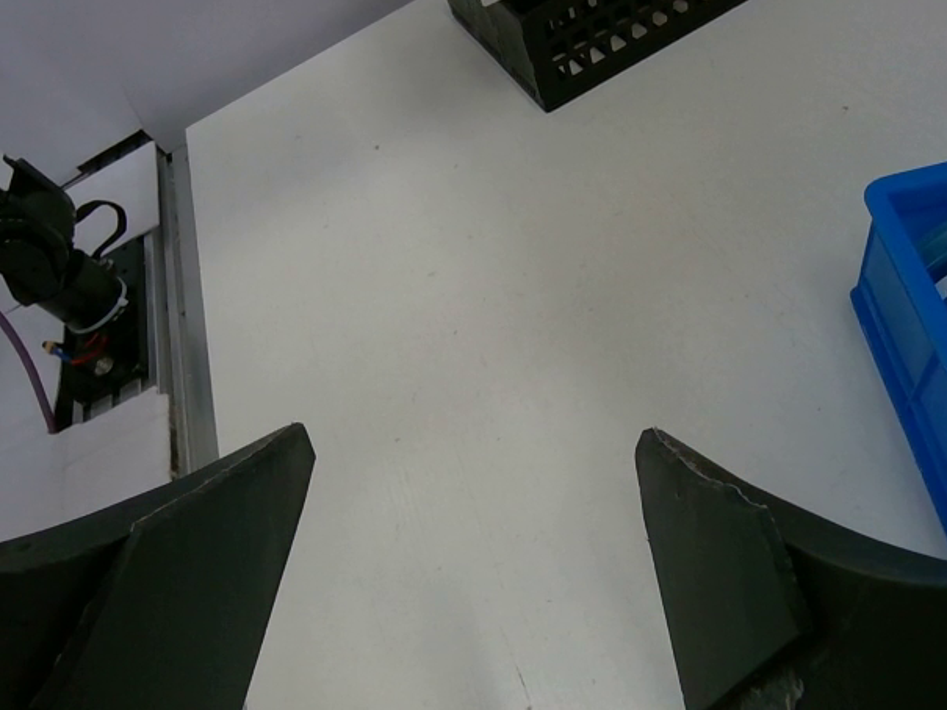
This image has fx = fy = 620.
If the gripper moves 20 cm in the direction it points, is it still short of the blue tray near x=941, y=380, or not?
No.
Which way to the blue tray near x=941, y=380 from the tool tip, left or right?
Right.
